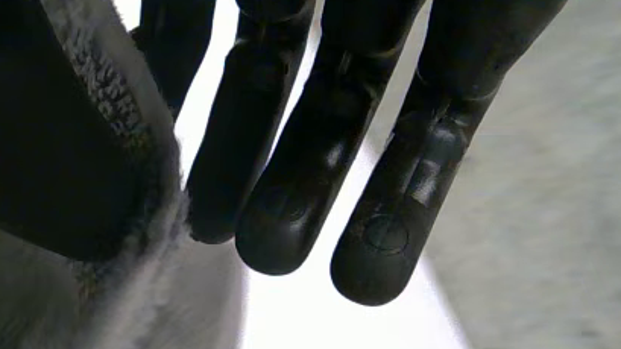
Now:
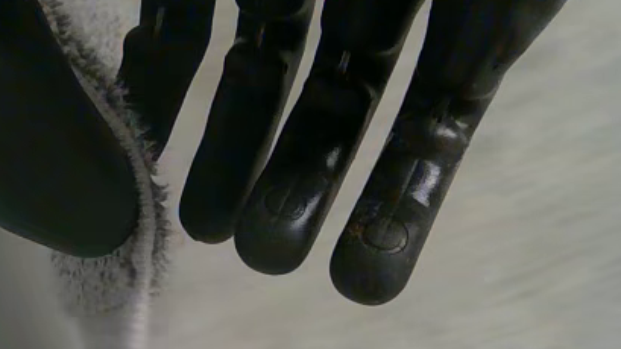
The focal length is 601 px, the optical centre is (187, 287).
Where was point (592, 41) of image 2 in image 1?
out of view
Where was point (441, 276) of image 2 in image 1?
out of view
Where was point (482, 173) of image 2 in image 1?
out of view
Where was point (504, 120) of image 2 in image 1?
out of view
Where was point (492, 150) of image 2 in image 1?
out of view
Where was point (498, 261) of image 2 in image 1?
out of view
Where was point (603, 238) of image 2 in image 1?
out of view
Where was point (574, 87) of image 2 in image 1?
out of view
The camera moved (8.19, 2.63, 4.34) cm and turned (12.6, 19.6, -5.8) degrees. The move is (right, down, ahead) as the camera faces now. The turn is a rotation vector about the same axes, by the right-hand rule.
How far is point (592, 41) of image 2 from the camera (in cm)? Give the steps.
Match in image 1: out of view, so can't triangulate
Estimated depth ≈ 51.0 cm
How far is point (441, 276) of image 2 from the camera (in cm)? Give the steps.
Match in image 1: out of view, so can't triangulate
Estimated depth ≈ 54.0 cm
